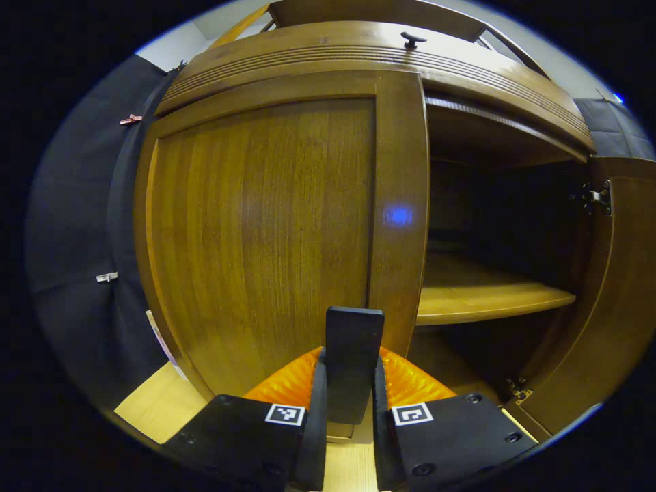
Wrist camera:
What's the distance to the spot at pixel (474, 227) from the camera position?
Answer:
454 mm
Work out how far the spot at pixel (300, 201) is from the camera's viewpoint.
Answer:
148 mm
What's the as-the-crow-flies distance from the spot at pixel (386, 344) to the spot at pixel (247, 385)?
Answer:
182 mm
